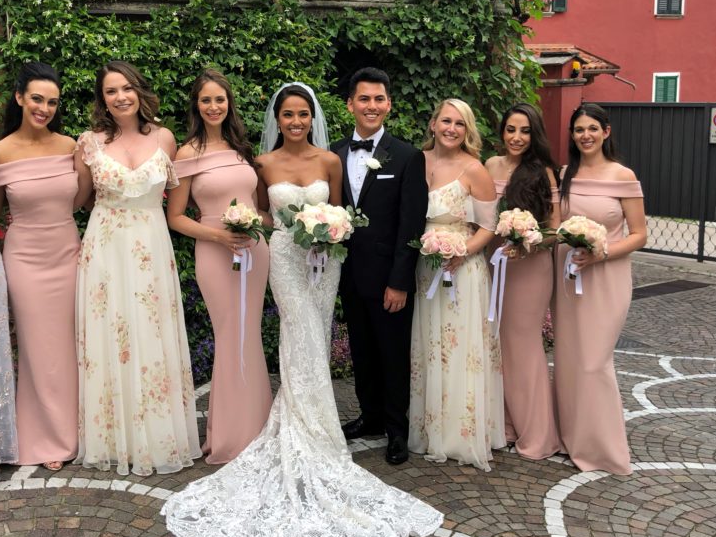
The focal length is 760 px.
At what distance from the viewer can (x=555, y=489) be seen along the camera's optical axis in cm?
463

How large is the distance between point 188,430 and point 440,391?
162 centimetres

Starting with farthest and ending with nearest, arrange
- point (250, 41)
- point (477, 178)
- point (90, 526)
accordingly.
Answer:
point (250, 41) > point (477, 178) > point (90, 526)

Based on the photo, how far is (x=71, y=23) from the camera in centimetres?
600

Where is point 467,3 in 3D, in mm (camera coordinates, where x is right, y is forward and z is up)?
(1151, 7997, 2793)

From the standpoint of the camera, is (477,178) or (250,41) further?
(250,41)

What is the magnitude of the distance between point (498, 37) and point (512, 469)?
202 inches

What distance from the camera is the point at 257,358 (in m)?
4.90

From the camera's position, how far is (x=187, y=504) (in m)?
4.16

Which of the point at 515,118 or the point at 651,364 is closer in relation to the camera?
the point at 515,118

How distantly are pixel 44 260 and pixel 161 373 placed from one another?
3.28 ft

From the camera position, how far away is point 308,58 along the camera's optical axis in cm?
717

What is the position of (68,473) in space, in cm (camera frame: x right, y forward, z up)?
(-177, 462, -125)

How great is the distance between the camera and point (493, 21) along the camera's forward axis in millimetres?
8150

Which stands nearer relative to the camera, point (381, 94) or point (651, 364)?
point (381, 94)

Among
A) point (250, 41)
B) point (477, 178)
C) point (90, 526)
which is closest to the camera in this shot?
point (90, 526)

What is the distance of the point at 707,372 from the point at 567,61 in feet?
32.4

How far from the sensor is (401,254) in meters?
4.63

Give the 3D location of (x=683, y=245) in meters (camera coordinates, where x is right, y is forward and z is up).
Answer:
(5.52, 13.38, 0.41)

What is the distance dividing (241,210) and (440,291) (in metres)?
1.38

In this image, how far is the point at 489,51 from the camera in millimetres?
8383

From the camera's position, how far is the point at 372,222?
15.3 feet

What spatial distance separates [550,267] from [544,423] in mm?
1005
